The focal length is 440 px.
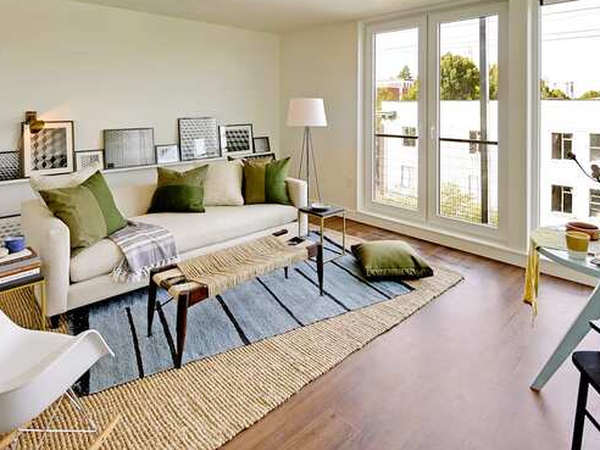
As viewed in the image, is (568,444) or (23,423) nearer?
(23,423)

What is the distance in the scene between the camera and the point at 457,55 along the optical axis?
14.4 ft

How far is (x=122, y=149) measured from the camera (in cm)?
477

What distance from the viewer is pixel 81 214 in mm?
3108

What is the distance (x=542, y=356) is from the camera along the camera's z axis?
2524 millimetres

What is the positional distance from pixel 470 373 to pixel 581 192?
91.6 inches

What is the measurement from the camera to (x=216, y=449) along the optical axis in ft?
6.17

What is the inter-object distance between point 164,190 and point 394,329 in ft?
8.04

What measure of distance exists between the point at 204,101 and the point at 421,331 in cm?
399

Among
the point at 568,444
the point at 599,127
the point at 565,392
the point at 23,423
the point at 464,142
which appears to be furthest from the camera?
the point at 464,142

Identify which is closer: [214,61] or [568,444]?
[568,444]

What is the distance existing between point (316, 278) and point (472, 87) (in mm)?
2497

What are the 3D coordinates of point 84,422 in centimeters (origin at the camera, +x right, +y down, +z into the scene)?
(-98, 90, 204)

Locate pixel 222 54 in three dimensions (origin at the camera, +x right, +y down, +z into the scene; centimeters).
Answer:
(-99, -220, 560)

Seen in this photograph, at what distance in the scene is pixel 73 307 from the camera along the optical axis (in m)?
3.01

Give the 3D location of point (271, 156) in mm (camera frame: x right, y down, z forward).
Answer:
(-407, -981, 6245)

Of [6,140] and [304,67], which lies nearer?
[6,140]

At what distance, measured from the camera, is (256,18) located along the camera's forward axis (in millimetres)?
5126

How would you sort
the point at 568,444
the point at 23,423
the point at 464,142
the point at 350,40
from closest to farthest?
the point at 23,423 < the point at 568,444 < the point at 464,142 < the point at 350,40

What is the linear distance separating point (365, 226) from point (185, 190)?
7.68 ft

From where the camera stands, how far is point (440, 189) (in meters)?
4.80

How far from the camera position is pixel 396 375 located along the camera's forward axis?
94.1 inches

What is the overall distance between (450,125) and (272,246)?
250 centimetres
